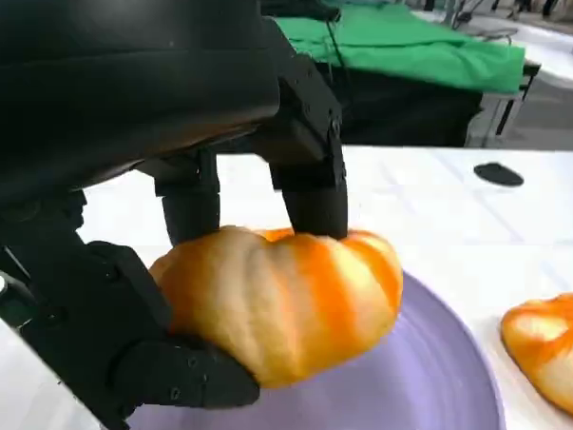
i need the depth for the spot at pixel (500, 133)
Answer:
Approximately 27.3 in.
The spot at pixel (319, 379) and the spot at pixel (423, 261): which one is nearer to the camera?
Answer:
The spot at pixel (319, 379).
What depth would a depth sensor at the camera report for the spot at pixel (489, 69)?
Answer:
Approximately 24.1 in.
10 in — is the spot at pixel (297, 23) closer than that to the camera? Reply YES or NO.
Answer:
NO.
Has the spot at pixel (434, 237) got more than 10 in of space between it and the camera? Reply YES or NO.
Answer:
YES.
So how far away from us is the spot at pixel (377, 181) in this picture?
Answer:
Approximately 16.7 in.
